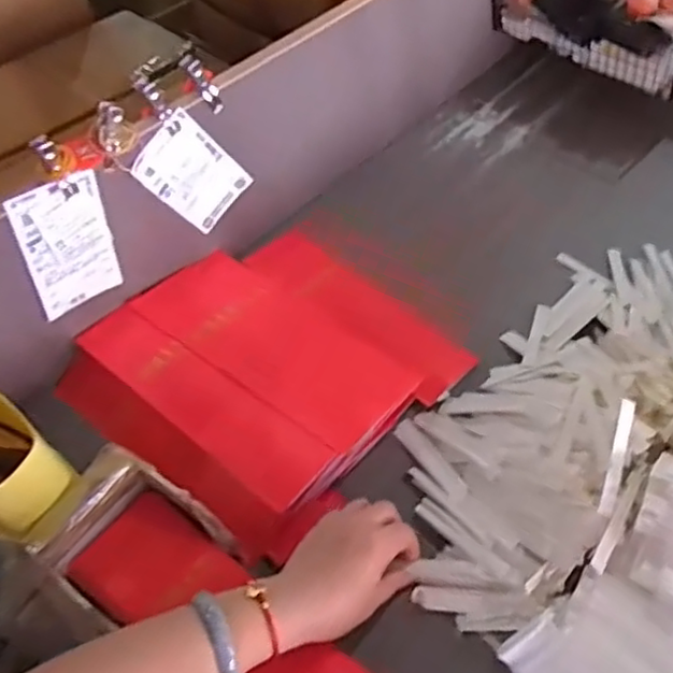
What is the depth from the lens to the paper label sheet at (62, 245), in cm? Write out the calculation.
Opposite edges: (47, 183), (92, 298)
Actual size across the view: about 11.0 cm
Size in pixels = sqrt((92 - 47)^2 + (298 - 183)^2) = 123 px
Focal length: about 710 px
Distance = focal length * actual size / size in pixels = 710 * 11.0 / 123 = 63.5 cm
